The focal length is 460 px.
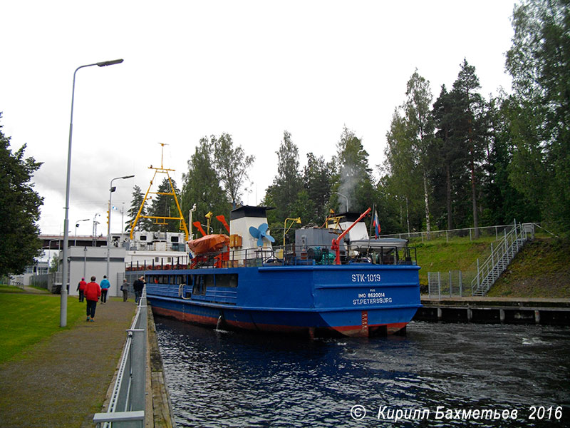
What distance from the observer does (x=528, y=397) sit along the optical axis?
9.77 meters

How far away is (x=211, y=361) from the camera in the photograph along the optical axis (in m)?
14.4

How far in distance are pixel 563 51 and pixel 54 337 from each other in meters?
28.8

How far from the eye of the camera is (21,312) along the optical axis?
19.0m

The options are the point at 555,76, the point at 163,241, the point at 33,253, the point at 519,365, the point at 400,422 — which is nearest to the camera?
the point at 400,422

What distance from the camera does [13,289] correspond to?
1783 inches

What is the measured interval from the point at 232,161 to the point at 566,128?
126 feet

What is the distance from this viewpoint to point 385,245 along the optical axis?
60.4 feet

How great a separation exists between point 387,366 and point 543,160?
23.1 m

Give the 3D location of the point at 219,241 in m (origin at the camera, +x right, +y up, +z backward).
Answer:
(-3.35, -1.41, -23.42)

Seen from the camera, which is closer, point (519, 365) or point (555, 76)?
point (519, 365)

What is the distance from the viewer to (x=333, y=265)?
16.5 meters

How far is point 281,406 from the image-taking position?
973 cm

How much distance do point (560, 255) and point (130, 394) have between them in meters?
30.6

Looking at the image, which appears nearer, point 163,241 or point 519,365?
point 519,365

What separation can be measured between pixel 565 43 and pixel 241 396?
2640 cm

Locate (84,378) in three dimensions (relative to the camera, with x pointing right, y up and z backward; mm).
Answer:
(-3729, -3053, -8477)

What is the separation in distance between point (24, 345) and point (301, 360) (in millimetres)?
7594

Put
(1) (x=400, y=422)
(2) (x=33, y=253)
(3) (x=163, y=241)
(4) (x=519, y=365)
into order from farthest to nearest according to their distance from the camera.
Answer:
(3) (x=163, y=241) > (2) (x=33, y=253) > (4) (x=519, y=365) > (1) (x=400, y=422)

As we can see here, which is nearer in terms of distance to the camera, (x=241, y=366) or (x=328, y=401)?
(x=328, y=401)

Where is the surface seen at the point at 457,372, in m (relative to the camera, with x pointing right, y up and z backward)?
(4.53, -4.16, -12.01)

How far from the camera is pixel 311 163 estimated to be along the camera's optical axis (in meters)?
74.1

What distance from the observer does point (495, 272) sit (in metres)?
30.7
